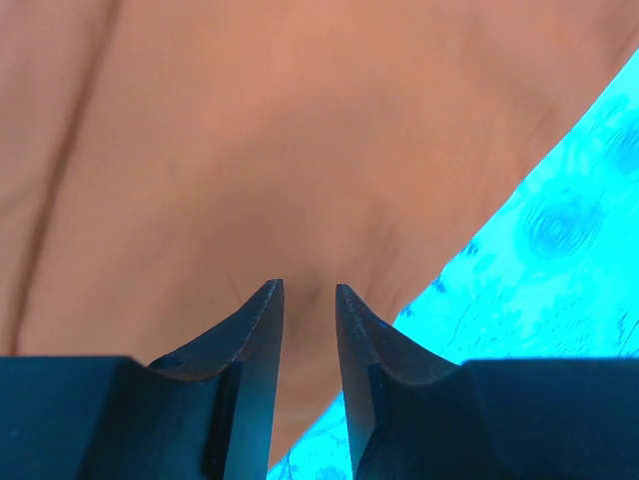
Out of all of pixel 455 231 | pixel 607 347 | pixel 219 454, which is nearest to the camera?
pixel 219 454

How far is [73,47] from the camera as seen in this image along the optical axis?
0.132 metres

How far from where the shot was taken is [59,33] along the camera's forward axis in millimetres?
130

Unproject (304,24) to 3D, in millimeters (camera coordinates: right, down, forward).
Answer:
(-3, -76, 136)

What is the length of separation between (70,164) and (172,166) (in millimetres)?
38

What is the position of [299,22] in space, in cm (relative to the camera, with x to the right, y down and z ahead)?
(-0.4, -7.7, 13.6)

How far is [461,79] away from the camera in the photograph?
0.144 metres

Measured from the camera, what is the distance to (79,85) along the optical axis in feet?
0.451

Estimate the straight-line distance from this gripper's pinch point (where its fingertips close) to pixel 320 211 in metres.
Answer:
0.033

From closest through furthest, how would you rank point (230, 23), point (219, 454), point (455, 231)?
point (219, 454)
point (230, 23)
point (455, 231)

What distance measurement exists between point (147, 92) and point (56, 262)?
0.263 feet

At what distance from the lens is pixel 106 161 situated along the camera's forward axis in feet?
0.484

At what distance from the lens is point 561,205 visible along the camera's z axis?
0.166 m

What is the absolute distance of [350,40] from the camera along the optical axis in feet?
0.454

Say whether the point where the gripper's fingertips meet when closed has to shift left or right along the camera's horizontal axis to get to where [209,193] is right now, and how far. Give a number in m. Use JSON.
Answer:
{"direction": "left", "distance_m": 0.039}

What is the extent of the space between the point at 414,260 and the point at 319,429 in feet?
0.335

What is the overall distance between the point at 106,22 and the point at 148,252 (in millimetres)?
84

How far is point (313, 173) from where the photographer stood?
0.154 metres

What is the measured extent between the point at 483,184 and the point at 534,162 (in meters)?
0.022

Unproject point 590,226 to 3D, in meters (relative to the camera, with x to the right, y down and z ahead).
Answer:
(0.123, -0.008, 0.171)

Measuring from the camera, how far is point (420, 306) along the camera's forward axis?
0.179 metres

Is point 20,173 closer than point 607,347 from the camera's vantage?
Yes

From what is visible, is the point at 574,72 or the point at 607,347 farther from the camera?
the point at 607,347

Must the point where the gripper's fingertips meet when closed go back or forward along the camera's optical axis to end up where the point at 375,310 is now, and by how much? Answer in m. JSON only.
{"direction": "forward", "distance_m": 0.028}

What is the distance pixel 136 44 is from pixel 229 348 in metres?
0.113

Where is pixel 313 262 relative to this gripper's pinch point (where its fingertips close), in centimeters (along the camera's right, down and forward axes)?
(0.2, -1.0, 1.8)
